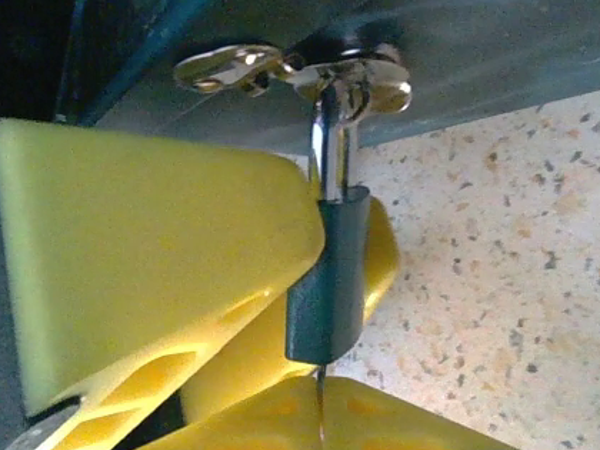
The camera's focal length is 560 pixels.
Input: please estimate depth for the spot at pixel column 570, row 83
Output: ~3.7 inches
Input: please estimate depth for the small padlock seen at column 326, row 280
Output: ~3.4 inches
Input: please estimate depth for the spot at pixel column 222, row 153
Output: ~2.8 inches
Input: please estimate depth for the spot at pixel column 233, row 417
Output: ~3.1 inches
Input: please estimate depth for the spot at pixel column 192, row 222
Output: ~2.6 inches
Input: please estimate depth for the spot at pixel column 413, row 9
Output: ~2.5 inches
